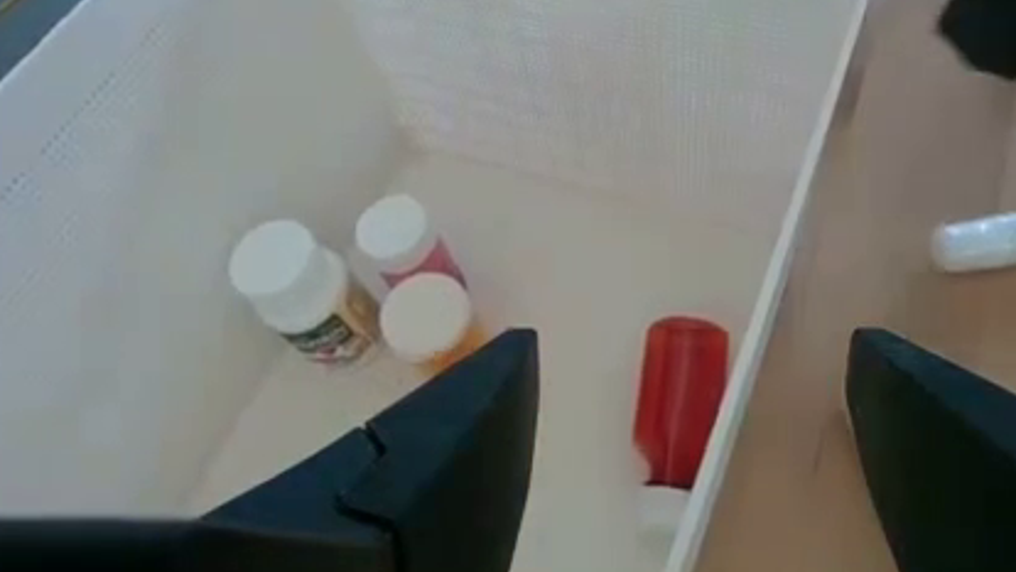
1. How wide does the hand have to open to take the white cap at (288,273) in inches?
2.3
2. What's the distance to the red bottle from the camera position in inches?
15.9
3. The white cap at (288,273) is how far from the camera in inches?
15.4
